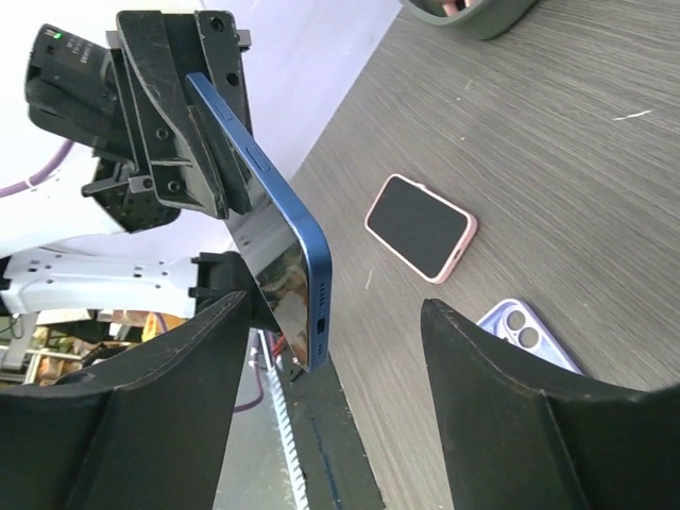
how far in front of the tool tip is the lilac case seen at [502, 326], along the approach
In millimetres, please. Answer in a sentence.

The along-axis distance from the fingertips to the lilac case seen at [502, 326] works out to 90 millimetres.

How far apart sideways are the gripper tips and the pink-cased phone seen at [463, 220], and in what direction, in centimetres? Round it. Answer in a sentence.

I need to move sideways to line up with the pink-cased phone seen at [463, 220], and the move is 12 centimetres right.

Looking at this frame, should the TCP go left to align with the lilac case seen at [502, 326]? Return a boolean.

false

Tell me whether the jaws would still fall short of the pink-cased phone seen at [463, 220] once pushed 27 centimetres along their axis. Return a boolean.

false

